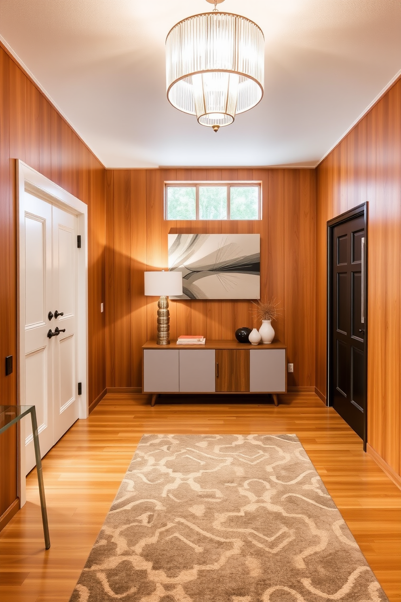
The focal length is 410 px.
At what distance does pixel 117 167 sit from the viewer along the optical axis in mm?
4922

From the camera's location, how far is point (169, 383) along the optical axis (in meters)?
4.49

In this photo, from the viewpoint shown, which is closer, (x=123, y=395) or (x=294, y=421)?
(x=294, y=421)

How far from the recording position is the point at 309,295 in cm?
499

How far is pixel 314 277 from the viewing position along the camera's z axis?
498cm

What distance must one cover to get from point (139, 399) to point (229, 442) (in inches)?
64.5

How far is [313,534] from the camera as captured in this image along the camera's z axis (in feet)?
7.09

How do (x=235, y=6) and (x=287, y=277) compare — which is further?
(x=287, y=277)

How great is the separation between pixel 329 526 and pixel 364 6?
2.66 meters

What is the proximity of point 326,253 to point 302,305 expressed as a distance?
31.0 inches

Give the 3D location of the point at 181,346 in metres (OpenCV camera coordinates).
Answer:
(-0.21, 0.49, 4.53)

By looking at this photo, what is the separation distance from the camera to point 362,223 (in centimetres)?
344

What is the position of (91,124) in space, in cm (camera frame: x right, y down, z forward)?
(-93, -152, 356)

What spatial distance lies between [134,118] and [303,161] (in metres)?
2.11

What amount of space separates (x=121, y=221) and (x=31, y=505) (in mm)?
3301

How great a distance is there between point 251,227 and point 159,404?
2.32 meters

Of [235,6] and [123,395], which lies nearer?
[235,6]

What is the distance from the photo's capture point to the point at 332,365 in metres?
4.40

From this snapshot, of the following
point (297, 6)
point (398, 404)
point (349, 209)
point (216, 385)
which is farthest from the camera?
point (216, 385)

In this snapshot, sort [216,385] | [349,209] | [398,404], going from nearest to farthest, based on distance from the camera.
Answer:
[398,404]
[349,209]
[216,385]

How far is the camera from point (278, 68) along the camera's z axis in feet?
8.66

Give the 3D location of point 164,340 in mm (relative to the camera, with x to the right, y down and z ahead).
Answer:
(-403, 443, 4609)

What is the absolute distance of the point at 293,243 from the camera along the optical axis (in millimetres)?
4969
